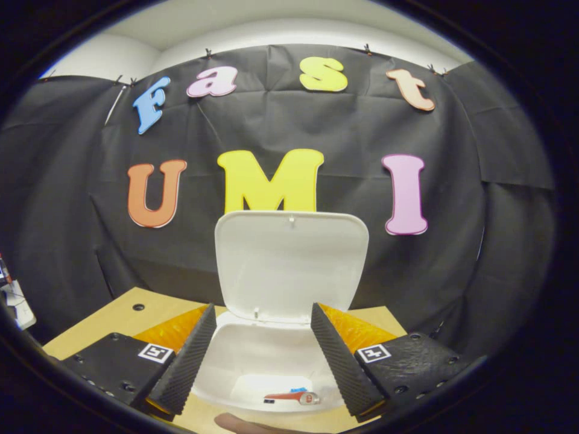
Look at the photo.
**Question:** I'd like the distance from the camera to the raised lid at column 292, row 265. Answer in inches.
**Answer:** 9.3 in, roughly.

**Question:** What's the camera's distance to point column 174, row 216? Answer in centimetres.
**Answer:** Looks like 62.1 cm.

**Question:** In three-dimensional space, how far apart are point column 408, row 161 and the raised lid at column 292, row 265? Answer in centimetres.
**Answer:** Best guess: 58.1 cm.

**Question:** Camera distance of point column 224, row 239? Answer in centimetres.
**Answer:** 23.1 cm or so.

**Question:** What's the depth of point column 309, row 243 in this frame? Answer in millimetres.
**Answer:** The depth is 227 mm.

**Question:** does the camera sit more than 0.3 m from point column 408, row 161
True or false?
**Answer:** True.

